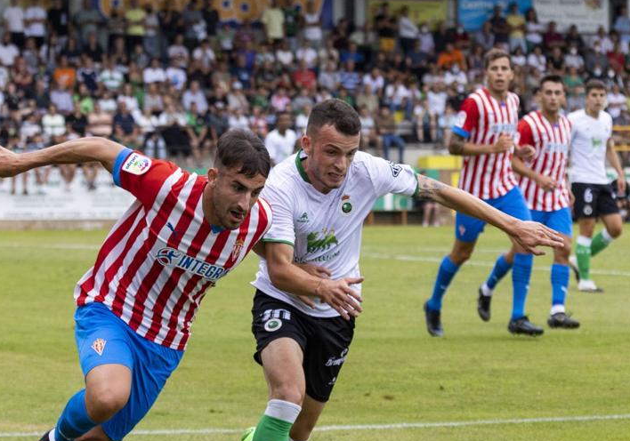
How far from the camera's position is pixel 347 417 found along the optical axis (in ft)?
34.9

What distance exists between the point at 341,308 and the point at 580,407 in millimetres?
4685

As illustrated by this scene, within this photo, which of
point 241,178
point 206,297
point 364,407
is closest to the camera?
point 241,178

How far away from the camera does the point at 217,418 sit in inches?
417

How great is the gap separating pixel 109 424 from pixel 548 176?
1149 centimetres

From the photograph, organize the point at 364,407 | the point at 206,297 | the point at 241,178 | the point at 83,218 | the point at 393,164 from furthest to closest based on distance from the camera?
1. the point at 83,218
2. the point at 206,297
3. the point at 364,407
4. the point at 393,164
5. the point at 241,178

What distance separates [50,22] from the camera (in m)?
42.9

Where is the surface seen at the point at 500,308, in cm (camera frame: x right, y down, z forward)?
(213, 102, 1824)

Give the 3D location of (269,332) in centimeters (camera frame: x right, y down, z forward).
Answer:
(-21, 51, 725)

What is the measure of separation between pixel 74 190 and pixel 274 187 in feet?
96.6

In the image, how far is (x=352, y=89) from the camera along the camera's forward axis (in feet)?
141

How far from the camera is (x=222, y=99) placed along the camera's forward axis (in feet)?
133

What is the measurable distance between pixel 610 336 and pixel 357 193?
26.7ft

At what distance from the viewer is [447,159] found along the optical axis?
3938 centimetres

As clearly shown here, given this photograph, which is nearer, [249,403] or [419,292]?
[249,403]

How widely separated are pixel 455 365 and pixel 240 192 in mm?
7077

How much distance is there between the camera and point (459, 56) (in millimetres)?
45481

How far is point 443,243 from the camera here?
30017 millimetres

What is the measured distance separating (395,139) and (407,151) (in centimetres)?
48

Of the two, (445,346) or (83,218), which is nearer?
(445,346)

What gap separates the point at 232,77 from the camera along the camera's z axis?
138 ft

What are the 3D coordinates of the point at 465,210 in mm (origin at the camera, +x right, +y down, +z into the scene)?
(696, -47, 7353)

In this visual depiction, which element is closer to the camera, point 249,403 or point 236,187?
point 236,187
